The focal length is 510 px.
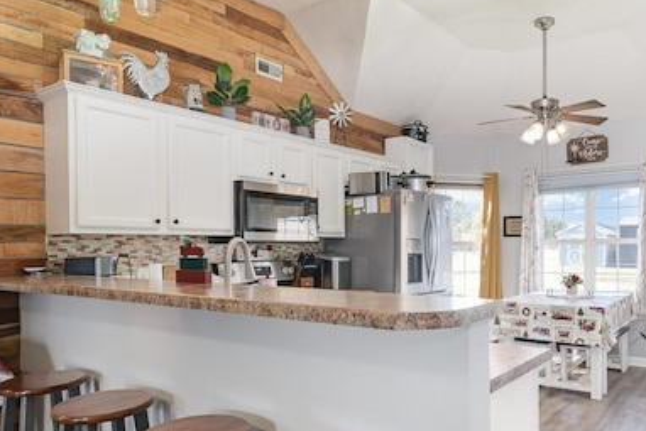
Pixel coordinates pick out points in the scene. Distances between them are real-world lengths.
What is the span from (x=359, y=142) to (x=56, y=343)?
11.0ft

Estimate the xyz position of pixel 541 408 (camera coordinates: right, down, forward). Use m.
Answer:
(1.78, 1.57, 3.80)

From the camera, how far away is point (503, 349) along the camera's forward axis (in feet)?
5.60

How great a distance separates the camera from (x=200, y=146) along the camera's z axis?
3545mm

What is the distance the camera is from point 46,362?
2753 millimetres

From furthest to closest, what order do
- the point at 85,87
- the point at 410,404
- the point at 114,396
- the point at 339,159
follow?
the point at 339,159 → the point at 85,87 → the point at 114,396 → the point at 410,404

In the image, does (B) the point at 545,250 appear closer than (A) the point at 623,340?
No

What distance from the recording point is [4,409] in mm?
2348

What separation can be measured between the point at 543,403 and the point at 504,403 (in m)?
2.92

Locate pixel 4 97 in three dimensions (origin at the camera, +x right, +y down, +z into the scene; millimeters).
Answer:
(-1683, -615, 3074)

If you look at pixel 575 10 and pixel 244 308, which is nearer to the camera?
pixel 244 308

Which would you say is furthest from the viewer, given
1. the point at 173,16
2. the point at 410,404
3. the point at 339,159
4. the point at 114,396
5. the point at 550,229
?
the point at 550,229

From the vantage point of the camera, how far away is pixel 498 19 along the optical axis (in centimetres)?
440

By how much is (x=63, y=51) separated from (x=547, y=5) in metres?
3.48

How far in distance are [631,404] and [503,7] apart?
11.3ft

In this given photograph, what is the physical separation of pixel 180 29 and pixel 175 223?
145cm

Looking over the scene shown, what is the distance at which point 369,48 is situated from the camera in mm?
4481

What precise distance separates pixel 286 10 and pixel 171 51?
4.02 ft

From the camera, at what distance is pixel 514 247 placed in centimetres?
592

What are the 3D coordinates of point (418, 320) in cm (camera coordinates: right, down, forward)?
(21, 23, 108)

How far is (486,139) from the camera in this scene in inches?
241

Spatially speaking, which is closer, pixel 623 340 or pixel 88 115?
pixel 88 115

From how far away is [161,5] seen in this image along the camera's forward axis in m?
3.81
